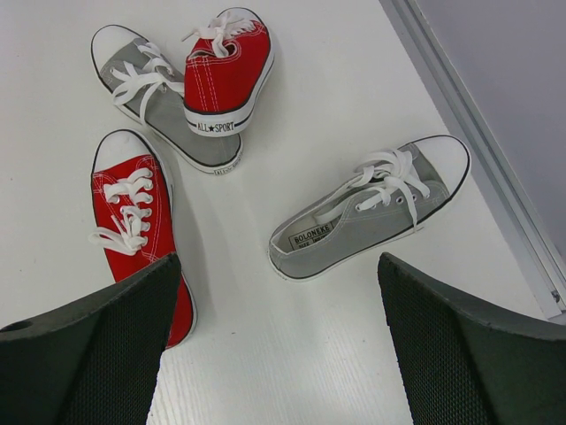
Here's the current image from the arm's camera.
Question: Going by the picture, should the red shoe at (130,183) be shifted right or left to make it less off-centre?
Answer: right

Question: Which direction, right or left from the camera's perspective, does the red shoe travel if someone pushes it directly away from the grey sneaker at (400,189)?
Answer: left

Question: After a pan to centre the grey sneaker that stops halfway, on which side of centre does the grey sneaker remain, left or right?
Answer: right

